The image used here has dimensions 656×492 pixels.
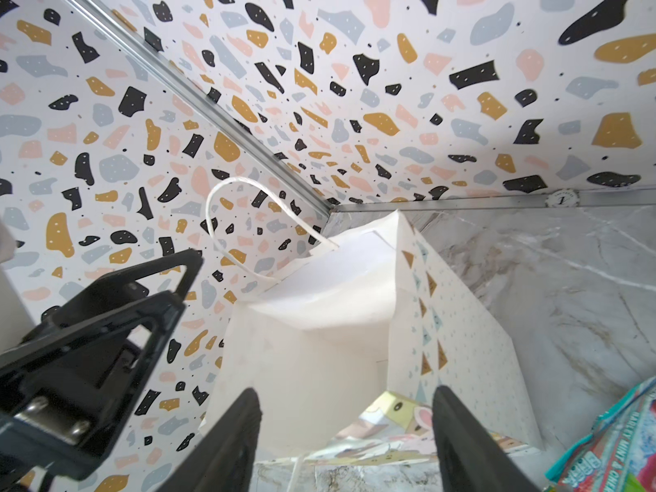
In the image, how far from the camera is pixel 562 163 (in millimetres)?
348

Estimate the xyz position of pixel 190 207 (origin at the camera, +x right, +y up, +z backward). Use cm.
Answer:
(-31.3, 8.4, -65.6)

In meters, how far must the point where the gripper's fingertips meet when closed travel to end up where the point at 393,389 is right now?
0.047

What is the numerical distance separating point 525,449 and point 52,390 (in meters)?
0.365

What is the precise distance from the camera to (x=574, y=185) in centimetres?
36.5

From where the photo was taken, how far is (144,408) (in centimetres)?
63.3

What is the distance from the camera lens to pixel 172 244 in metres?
0.642

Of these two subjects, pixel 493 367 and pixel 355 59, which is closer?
pixel 493 367

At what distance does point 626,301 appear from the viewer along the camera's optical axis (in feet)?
0.889

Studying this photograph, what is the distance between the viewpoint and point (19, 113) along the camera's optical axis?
500 mm

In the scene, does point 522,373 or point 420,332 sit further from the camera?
point 522,373

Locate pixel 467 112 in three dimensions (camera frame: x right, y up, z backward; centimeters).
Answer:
(18.8, 16.8, -35.7)

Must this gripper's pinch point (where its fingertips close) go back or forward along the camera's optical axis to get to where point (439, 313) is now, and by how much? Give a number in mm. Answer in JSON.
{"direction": "forward", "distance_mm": 98}

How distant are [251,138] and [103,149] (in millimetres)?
287

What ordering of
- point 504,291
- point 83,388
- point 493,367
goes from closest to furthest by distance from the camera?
point 83,388 < point 493,367 < point 504,291

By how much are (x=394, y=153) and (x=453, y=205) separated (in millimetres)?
143

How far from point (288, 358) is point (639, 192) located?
464 mm

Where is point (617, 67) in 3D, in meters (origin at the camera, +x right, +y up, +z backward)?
(0.273, 0.157, -0.240)

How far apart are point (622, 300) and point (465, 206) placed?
0.249 metres

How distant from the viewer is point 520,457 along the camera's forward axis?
0.277 metres

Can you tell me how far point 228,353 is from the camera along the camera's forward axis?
0.921 ft

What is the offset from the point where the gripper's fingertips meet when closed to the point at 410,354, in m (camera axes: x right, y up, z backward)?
(0.041, -0.006, -0.056)

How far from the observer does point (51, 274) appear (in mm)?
541

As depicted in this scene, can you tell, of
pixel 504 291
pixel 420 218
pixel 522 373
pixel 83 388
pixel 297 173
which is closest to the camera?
pixel 83 388

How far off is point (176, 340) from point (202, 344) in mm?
57

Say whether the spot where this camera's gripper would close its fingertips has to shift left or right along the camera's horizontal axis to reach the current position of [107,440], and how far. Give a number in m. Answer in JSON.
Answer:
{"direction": "left", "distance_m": 0.115}

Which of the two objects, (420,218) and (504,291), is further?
(420,218)
